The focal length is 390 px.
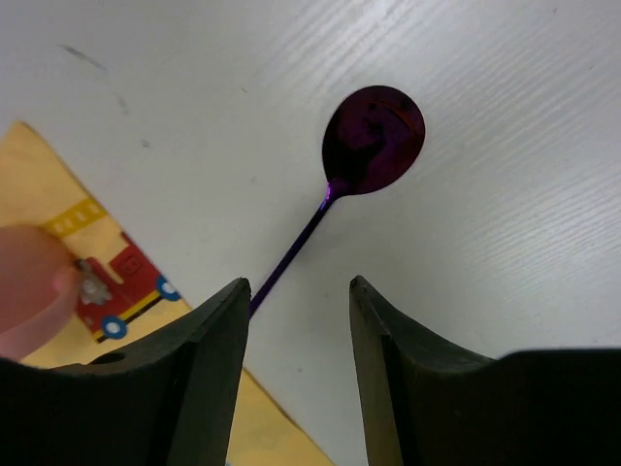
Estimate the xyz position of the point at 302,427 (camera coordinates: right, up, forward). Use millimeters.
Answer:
(-6, -124, 246)

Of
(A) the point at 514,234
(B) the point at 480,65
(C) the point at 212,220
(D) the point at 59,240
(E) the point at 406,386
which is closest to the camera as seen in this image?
(E) the point at 406,386

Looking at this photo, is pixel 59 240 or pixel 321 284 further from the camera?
pixel 59 240

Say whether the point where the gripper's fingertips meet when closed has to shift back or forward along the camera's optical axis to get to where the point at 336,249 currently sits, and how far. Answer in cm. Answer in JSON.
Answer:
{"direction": "forward", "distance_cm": 4.9}

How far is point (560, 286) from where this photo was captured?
0.18 metres

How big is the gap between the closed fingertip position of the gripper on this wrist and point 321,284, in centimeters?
5.9

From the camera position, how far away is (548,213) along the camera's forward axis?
0.17m

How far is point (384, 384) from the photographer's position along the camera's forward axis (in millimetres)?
79

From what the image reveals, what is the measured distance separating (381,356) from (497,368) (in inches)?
1.81

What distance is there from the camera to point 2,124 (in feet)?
0.70

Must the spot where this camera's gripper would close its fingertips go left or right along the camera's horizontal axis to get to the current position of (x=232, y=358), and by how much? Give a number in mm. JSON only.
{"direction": "left", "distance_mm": 19}

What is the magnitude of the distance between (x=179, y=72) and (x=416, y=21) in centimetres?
10.9

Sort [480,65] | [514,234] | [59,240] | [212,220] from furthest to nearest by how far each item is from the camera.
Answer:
[59,240]
[212,220]
[514,234]
[480,65]

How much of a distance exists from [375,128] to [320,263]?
7.4 cm

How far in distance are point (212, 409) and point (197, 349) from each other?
0.02m

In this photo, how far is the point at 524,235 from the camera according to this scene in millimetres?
176

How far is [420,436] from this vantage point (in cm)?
6.0

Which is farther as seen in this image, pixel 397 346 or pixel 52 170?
pixel 52 170

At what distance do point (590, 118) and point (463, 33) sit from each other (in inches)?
2.47

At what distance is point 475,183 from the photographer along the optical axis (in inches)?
6.81

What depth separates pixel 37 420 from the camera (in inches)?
1.63

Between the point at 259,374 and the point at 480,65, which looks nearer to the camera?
the point at 480,65

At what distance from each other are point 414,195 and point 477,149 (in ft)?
0.11

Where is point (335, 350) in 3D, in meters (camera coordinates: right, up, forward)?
(0.013, -0.066, 0.220)

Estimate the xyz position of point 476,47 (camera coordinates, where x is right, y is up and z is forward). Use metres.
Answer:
(0.067, 0.077, 0.154)

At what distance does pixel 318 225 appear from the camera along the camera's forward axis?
19.5 cm

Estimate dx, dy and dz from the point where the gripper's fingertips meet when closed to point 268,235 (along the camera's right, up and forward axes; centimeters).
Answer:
(-1.8, 1.9, 5.3)
